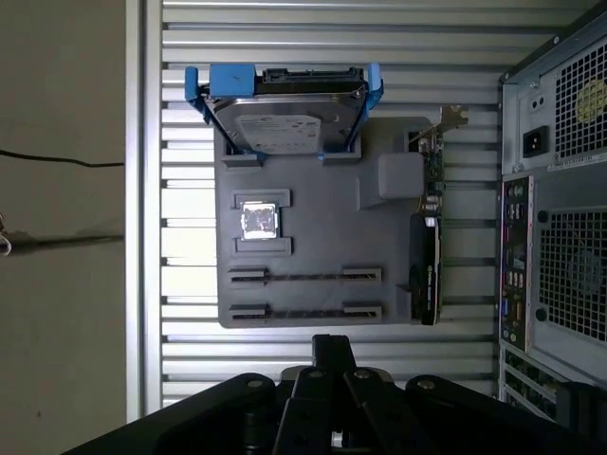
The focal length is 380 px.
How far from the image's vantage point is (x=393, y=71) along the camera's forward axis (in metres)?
0.374

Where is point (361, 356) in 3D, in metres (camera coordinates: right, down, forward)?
(0.058, 0.127, 0.378)

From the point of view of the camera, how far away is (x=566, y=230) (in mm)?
278

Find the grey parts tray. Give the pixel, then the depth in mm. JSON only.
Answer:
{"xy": [322, 227], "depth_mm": 369}

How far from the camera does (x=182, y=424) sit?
0.084 metres

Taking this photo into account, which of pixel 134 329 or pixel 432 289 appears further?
pixel 134 329

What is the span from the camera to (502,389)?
36.3cm

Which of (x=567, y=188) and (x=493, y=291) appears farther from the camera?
(x=493, y=291)

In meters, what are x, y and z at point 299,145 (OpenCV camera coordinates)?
(-0.004, -0.075, 0.327)

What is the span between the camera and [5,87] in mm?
1150

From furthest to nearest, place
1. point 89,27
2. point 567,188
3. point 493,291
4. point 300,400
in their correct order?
point 89,27 > point 493,291 > point 567,188 > point 300,400

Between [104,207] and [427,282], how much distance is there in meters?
1.120

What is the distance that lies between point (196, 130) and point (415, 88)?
224 millimetres

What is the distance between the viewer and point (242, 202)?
35.8 centimetres

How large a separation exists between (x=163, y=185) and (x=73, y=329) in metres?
1.046

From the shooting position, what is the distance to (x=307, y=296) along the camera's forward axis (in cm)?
37.0

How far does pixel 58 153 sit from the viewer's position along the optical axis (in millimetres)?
1152

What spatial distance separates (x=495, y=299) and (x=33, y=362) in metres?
1.366

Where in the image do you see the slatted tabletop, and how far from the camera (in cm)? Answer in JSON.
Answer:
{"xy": [285, 56], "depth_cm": 37.3}
